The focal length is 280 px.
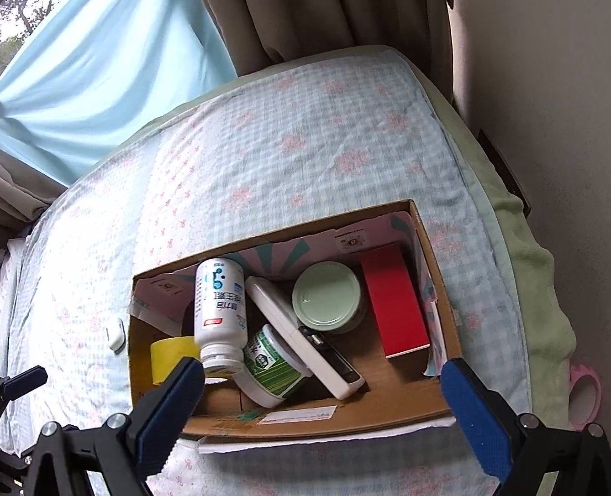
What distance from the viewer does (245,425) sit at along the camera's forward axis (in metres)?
0.20

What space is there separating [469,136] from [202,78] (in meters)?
0.87

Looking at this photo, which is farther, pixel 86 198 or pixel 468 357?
pixel 86 198

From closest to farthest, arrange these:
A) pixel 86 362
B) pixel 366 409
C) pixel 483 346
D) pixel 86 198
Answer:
pixel 366 409, pixel 483 346, pixel 86 362, pixel 86 198

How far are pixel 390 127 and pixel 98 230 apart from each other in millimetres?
661

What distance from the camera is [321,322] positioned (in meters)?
0.26

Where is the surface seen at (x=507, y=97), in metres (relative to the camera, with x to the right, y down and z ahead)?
(0.396, -0.324, 0.397)

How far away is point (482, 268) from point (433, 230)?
2.90 inches

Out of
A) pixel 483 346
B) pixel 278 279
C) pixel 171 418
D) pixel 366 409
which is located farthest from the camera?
pixel 278 279

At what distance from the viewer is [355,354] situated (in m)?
0.27

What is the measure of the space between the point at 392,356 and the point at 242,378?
5.45 inches

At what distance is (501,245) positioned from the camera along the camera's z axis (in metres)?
0.26

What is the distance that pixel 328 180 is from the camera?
37.9cm

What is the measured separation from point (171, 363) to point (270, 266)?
0.474 ft

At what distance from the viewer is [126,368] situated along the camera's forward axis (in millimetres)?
365

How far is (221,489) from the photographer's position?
0.24 meters

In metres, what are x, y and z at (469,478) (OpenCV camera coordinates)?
(0.163, 0.225, 0.171)

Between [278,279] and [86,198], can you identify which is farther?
[86,198]

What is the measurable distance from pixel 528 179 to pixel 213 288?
583 millimetres

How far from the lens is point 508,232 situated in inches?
10.88

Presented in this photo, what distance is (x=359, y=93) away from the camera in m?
0.45

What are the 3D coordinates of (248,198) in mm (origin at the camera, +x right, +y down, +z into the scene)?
(-86, -75, 410)
